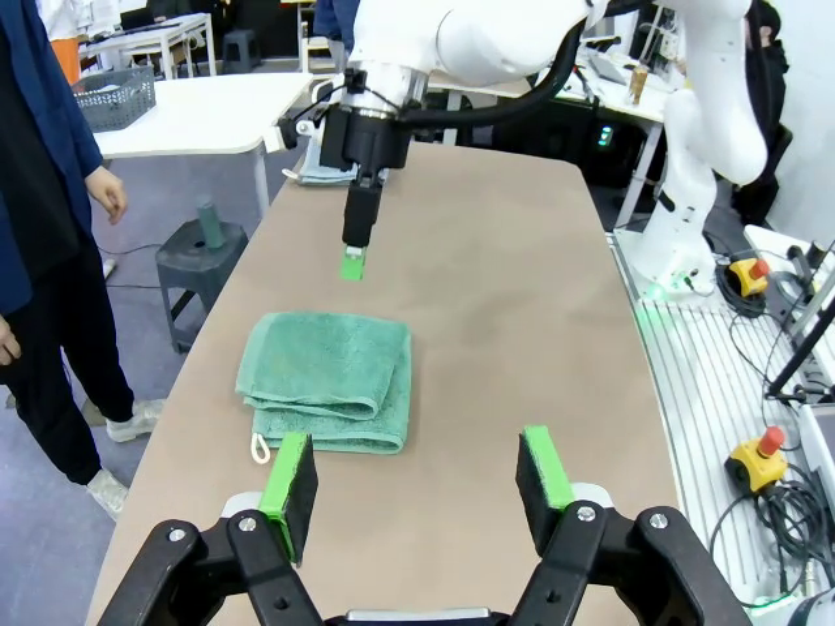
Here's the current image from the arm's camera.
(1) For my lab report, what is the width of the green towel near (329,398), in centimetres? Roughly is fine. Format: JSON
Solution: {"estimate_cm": 20}
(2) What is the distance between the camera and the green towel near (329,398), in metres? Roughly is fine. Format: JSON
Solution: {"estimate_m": 0.50}
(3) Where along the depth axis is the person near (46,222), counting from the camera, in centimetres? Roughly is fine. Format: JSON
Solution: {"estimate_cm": 65}
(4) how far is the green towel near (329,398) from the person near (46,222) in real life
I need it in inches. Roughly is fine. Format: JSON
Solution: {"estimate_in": 25}
